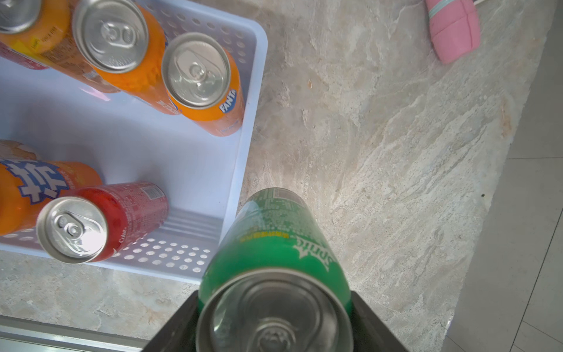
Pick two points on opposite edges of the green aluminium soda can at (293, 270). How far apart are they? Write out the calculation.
True span: about 5.2 cm
Opposite edges: (206, 270), (342, 270)
Apparent span = 342 - 206 = 136 px
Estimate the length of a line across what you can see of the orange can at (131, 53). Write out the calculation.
True span: about 6.1 cm
Opposite edges: (113, 84), (154, 17)
Apparent span = sqrt((154 - 113)^2 + (84 - 17)^2) = 79 px
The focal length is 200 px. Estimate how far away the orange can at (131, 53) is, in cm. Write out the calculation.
Depth = focal length * true span / apparent span = 200 * 6.1 / 79 = 15.4 cm
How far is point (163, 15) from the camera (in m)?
0.202
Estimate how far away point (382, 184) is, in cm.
30.5
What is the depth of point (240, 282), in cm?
6.8
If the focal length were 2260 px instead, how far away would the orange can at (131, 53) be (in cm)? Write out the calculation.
Depth = focal length * true span / apparent span = 2260 * 6.1 / 79 = 174.5 cm
